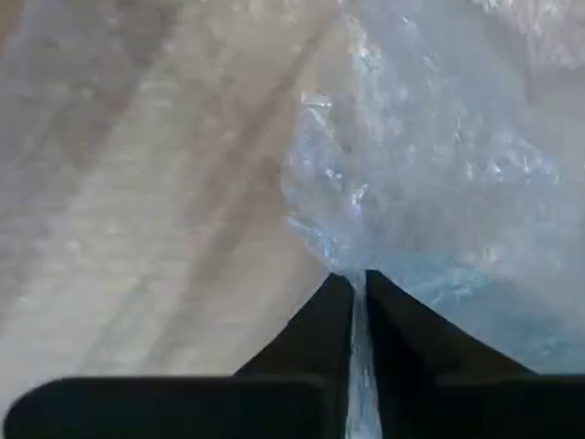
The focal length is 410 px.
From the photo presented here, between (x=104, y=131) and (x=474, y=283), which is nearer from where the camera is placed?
(x=104, y=131)

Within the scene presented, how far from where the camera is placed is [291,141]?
0.159 meters

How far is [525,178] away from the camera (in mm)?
190

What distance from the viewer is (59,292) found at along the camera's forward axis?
162mm

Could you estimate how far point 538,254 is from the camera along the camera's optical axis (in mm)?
207

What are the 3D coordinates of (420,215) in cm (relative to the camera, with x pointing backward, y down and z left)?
(-18.3, -0.2, -5.9)

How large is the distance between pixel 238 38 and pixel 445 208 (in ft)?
0.377

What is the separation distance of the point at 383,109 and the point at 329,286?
0.314 ft

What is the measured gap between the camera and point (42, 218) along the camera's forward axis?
0.149 metres

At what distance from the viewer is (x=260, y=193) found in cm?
16.5

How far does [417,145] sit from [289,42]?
0.068m

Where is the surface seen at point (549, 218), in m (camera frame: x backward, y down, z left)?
(-0.202, 0.000, -0.133)

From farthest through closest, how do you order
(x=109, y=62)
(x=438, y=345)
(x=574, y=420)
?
(x=109, y=62)
(x=438, y=345)
(x=574, y=420)

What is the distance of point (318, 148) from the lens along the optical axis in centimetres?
16.1

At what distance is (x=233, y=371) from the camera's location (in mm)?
199

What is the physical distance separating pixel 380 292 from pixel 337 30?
10.2 cm

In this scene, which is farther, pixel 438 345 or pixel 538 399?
pixel 438 345

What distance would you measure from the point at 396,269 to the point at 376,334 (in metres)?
0.109

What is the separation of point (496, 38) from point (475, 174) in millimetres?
58

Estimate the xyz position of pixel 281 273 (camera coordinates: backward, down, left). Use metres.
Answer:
(-0.183, 0.024, 0.004)

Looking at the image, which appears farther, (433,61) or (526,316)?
(526,316)

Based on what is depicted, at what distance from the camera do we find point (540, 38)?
0.167 metres

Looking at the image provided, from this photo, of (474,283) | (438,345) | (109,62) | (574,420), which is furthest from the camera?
(474,283)
